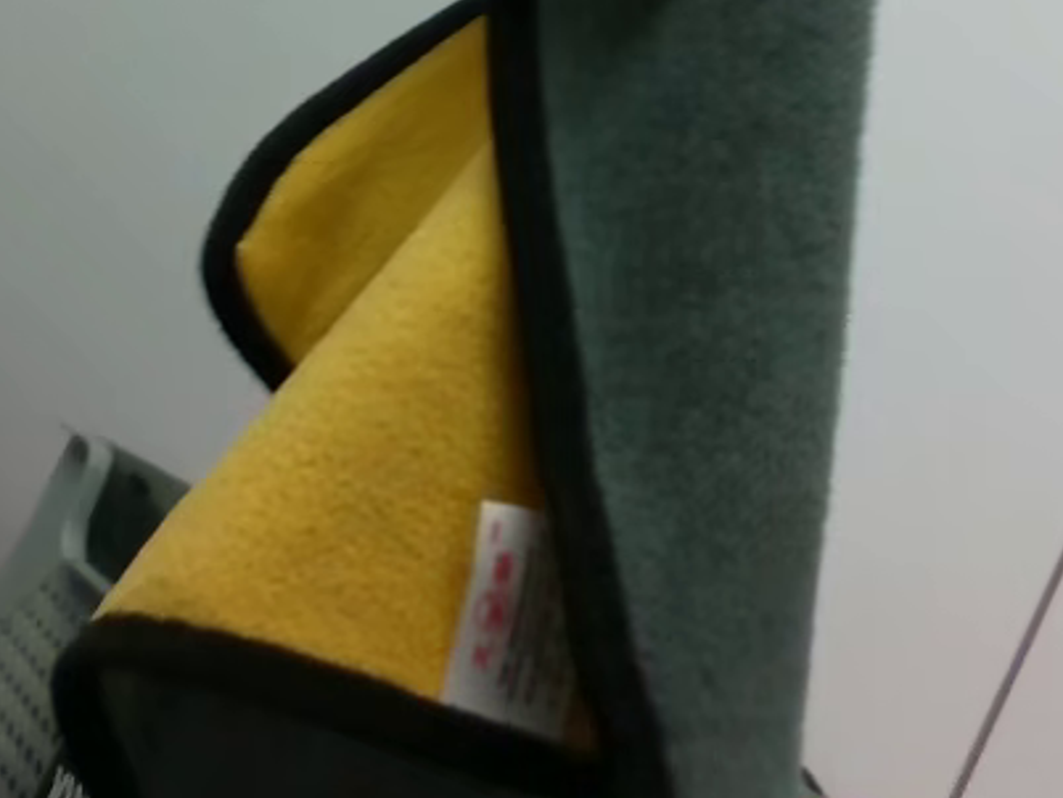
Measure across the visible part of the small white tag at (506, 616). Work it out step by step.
Physical size ≈ 1.3 cm
Endpoints: (465, 608), (563, 629)
Apparent size = sqrt((563 - 465)^2 + (629 - 608)^2) = 100 px
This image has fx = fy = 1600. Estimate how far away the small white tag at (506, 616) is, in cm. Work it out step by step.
Distance = focal length * physical size / apparent size = 1600 * 1.3 / 100 = 20.8 cm
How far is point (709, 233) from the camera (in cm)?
23.4
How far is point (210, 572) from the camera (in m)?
0.21
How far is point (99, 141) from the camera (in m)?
0.77
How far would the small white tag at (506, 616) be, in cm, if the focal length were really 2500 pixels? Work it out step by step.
Distance = focal length * physical size / apparent size = 2500 * 1.3 / 100 = 32.5 cm
